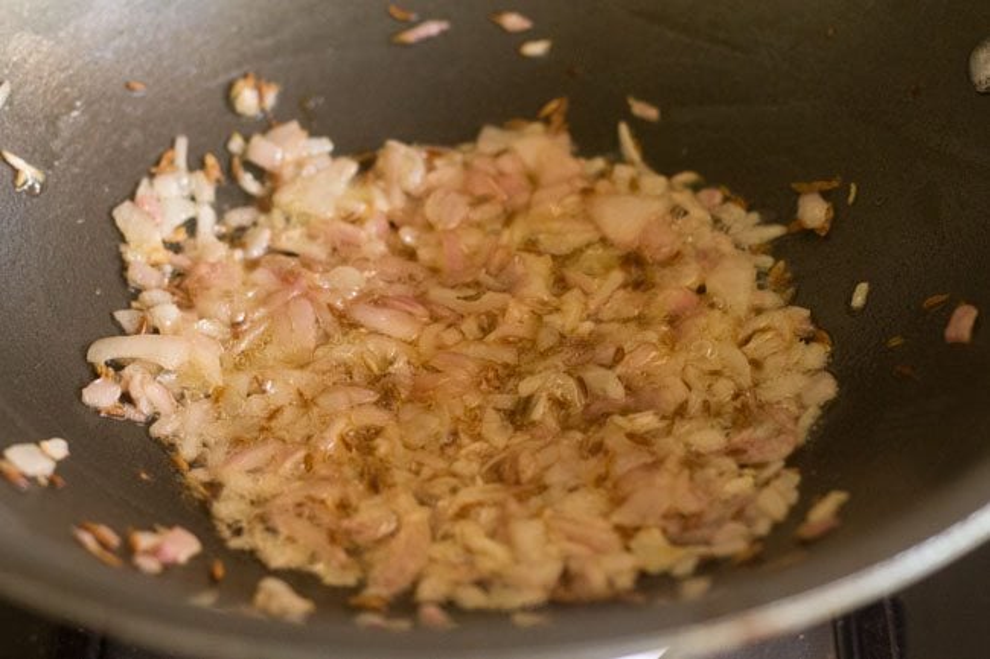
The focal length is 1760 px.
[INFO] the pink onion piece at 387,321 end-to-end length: 1.2 centimeters
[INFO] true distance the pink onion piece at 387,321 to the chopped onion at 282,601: 6.6 centimeters
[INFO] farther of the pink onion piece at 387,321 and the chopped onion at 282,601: The pink onion piece
